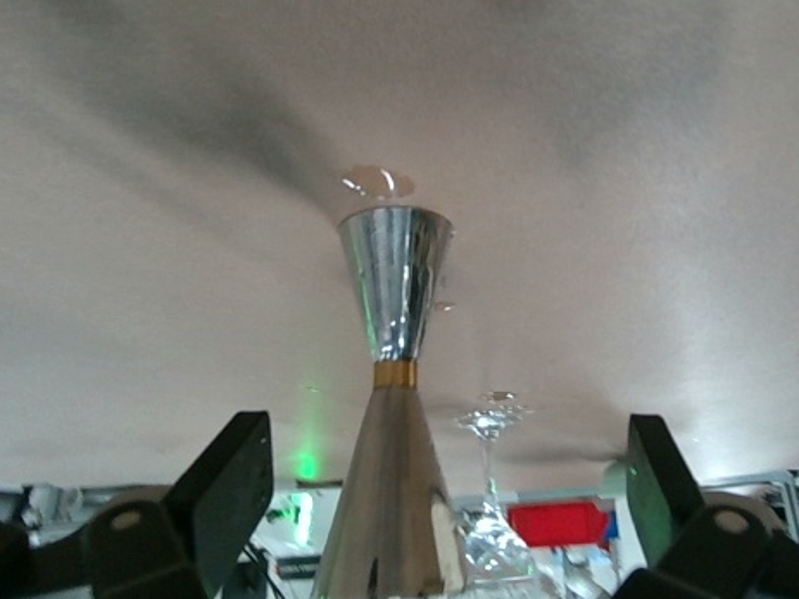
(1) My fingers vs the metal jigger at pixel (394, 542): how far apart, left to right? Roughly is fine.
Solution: Left 15 mm
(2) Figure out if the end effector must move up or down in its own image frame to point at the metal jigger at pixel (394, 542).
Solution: Down
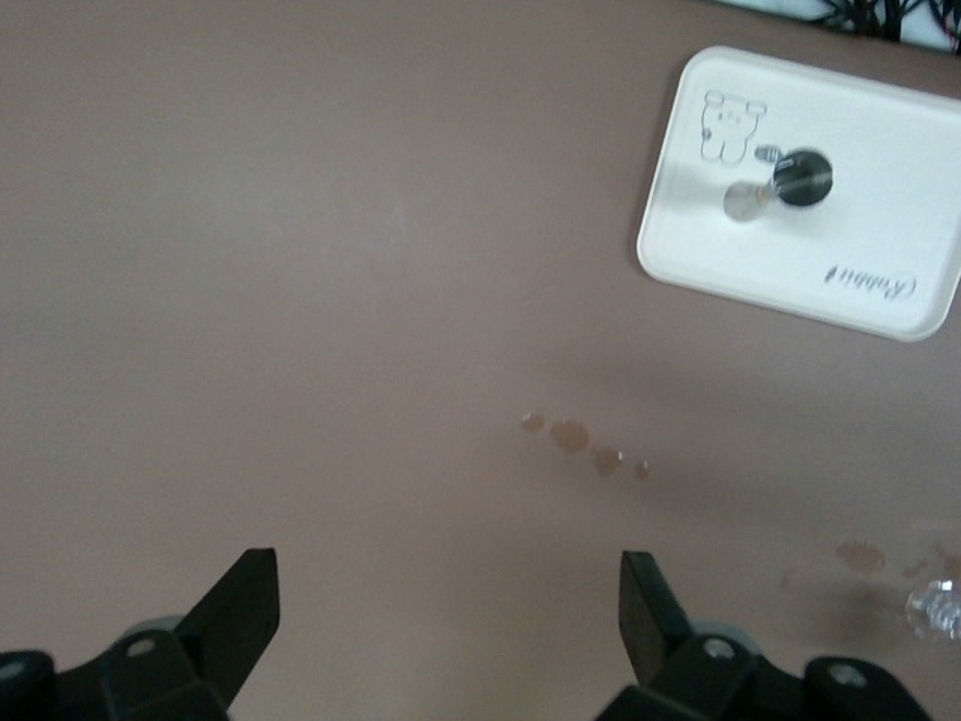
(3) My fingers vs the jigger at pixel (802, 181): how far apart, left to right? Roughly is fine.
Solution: Right 259 mm
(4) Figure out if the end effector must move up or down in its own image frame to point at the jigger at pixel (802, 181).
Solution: Up
